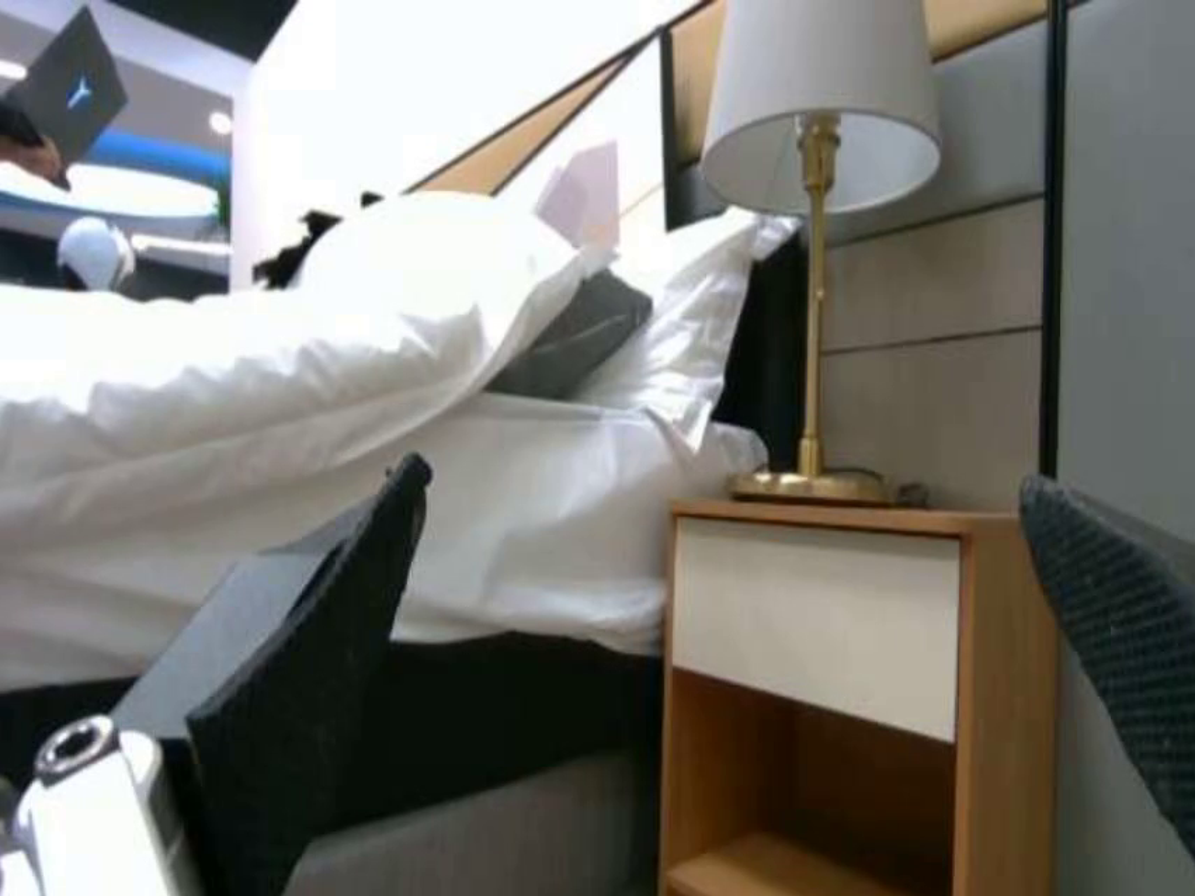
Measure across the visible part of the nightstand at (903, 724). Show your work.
Real size ~ 47.1 cm
Endpoints: (664, 719), (1053, 728)
Size in the image = sqrt((1053 - 664)**2 + (728 - 719)**2) = 389 px
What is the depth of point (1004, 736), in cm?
69.8
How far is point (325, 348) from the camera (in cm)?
59.2
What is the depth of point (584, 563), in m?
0.82
